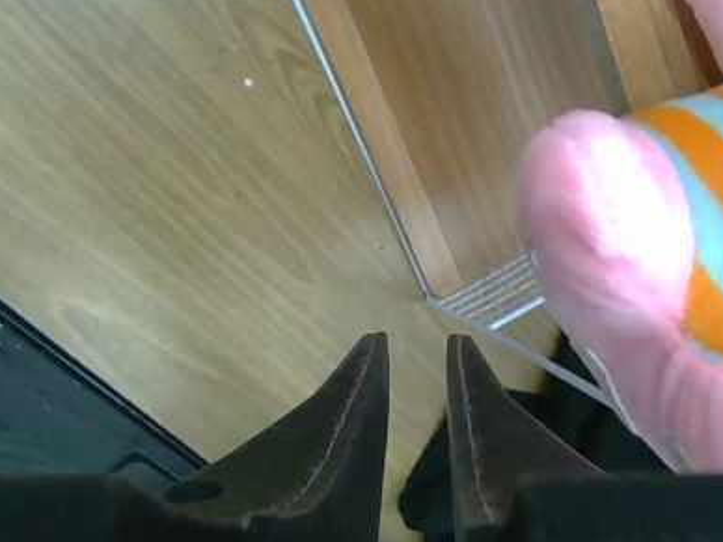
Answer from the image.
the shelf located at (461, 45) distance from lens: 41 centimeters
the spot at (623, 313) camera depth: 13 centimeters
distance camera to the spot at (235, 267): 41 centimeters
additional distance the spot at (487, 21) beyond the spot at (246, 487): 34 centimeters
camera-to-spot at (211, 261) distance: 41 centimeters
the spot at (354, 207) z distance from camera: 42 centimeters
